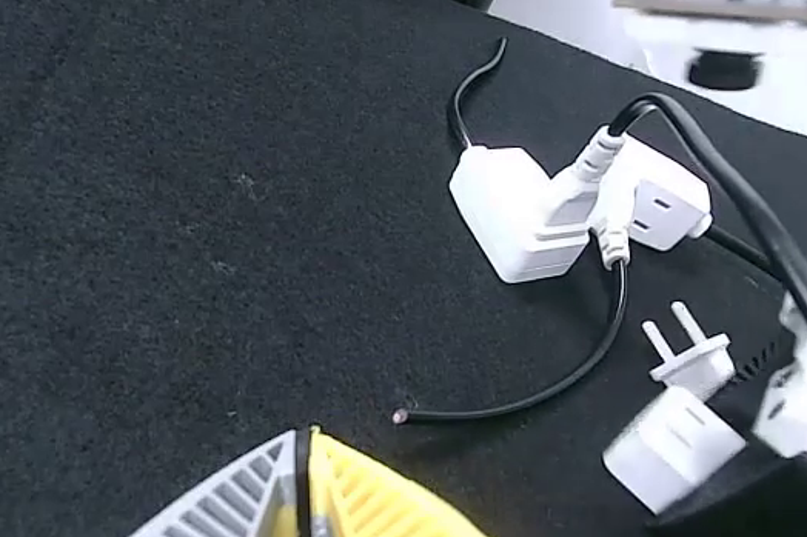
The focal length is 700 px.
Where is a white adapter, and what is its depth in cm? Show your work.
Pixel: (525, 217)
Endpoints: (536, 162), (552, 276)
Size in pixels = sqrt((552 - 536)**2 + (276 - 162)**2) = 115 px
True size ~ 4.0 cm
Depth = focal length * true size / size in pixels = 700 * 4.0 / 115 = 24.3 cm
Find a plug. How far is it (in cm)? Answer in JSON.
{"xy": [699, 370], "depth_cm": 21.6}
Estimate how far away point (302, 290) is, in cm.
20.5
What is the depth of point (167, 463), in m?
0.16
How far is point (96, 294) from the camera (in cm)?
18.1
